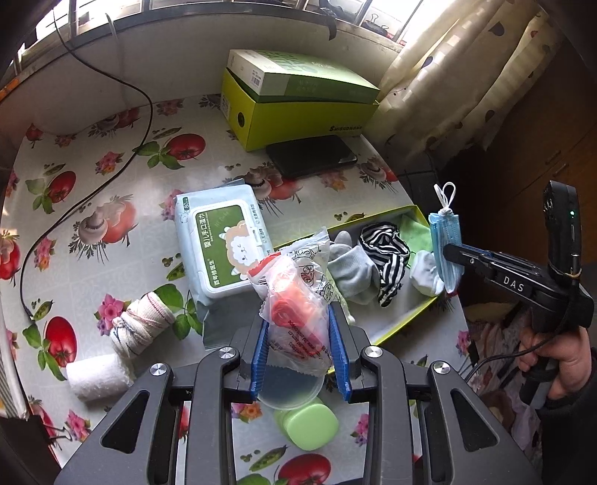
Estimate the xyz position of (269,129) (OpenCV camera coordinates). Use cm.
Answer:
(-4.4, -19.0, 32.3)

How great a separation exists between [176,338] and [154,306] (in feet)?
0.168

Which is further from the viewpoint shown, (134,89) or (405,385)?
(134,89)

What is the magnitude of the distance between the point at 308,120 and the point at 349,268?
25.7 centimetres

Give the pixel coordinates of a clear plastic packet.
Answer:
(299, 299)

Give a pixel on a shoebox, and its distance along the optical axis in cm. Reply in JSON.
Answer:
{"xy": [299, 108], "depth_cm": 30.8}

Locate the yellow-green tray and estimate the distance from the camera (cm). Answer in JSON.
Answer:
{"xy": [373, 220], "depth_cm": 33.0}

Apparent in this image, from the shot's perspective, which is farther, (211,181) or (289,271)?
(211,181)

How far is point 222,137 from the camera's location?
1.141 feet

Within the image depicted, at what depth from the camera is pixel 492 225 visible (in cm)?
71.2

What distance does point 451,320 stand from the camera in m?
0.336

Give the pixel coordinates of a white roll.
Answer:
[99,377]

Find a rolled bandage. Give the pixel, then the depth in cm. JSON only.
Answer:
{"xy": [142, 328], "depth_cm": 17.6}

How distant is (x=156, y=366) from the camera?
6.6cm

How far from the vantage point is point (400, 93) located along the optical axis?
382 mm

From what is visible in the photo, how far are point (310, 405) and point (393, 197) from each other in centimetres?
37.7

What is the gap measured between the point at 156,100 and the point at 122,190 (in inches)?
8.78

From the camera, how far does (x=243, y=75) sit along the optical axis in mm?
263

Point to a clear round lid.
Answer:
(289, 388)

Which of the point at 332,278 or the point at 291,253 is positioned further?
the point at 332,278

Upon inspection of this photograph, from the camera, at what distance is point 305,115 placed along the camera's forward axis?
330 mm

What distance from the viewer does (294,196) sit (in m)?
0.337

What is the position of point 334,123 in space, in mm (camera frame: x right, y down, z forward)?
(71, -239, 382)
